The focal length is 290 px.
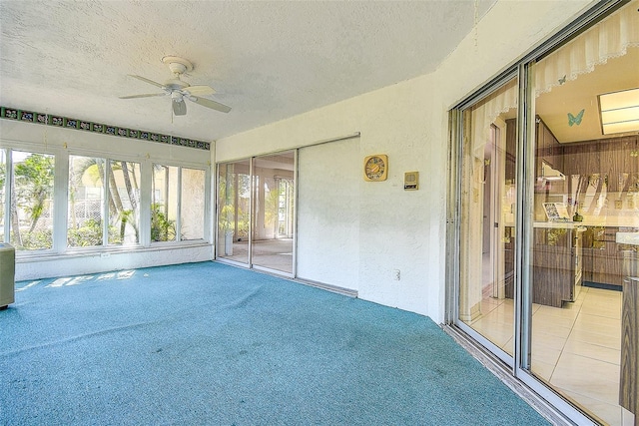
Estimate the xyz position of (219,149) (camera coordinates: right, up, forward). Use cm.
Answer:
(-233, 148, 680)

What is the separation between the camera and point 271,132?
546 cm

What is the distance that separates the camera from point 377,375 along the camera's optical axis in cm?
214

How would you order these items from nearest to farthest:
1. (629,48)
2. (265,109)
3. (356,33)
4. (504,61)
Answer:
(629,48) → (504,61) → (356,33) → (265,109)

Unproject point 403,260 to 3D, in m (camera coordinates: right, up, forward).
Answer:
(1.04, -0.59, 3.60)

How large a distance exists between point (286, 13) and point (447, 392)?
3.03 m

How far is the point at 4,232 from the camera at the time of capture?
15.2 ft

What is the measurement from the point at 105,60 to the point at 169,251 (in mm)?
4123

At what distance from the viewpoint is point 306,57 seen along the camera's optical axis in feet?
9.99

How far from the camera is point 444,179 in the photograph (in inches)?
123

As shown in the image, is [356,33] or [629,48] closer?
[629,48]

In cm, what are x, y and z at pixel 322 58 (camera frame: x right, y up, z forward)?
(4, 162, 306)

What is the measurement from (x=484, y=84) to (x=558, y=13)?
0.82 metres

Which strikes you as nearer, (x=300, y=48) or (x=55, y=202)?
(x=300, y=48)

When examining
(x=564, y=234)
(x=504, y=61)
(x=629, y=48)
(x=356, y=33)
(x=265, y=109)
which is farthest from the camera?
(x=265, y=109)

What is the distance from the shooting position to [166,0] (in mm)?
2207

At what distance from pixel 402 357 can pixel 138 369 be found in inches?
80.9

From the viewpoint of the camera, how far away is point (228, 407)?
5.87 feet

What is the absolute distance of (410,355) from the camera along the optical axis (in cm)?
245

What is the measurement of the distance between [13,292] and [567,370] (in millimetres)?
5674

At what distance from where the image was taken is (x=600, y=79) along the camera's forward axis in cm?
218

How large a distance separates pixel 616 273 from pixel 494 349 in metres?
1.34

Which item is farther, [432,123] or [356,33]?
[432,123]
